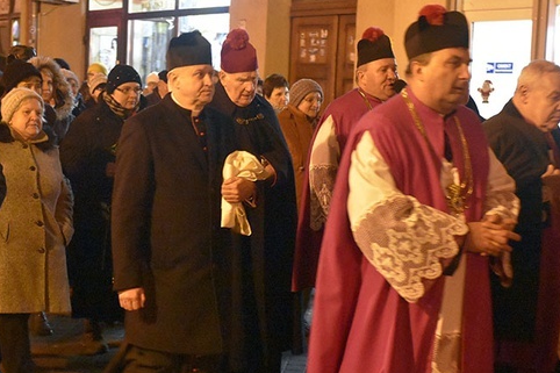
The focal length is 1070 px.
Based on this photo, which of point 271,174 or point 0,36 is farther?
point 0,36

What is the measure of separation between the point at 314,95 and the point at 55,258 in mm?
2564

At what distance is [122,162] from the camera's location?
5.11 m

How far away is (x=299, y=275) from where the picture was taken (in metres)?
6.23

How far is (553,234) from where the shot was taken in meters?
5.02

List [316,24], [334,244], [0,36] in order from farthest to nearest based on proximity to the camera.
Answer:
[0,36] → [316,24] → [334,244]

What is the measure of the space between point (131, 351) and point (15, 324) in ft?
3.69

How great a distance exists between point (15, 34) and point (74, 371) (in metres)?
14.6

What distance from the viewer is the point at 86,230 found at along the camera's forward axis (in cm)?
774

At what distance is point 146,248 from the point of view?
5088mm

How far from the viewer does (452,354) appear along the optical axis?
391 cm

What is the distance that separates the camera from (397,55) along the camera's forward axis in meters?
12.3

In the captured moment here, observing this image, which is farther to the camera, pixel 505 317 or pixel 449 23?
pixel 505 317

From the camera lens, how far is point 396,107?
4.03 m

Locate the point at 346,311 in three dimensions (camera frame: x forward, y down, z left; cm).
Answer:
(394, 46, -25)

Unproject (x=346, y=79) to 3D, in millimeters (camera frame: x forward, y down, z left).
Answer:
(13689, -1358, -847)

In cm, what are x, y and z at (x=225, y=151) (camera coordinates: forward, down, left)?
(535, -17, 27)

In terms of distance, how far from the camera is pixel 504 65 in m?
11.4

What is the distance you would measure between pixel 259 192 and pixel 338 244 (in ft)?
5.96

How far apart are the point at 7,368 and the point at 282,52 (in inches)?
350

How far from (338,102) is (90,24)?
13.1m

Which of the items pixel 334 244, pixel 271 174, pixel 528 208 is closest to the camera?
pixel 334 244

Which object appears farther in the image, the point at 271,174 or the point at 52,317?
the point at 52,317
